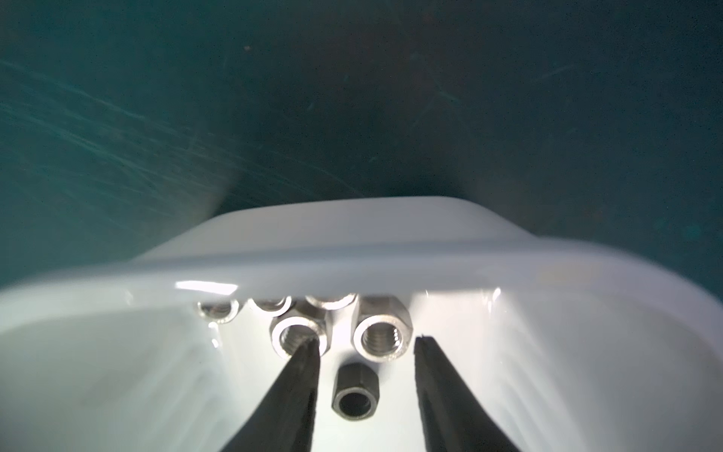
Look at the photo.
**Question:** Is the dark nut at (356, 394) less than 6 cm from the gripper's fingertips?
A) No
B) Yes
**Answer:** B

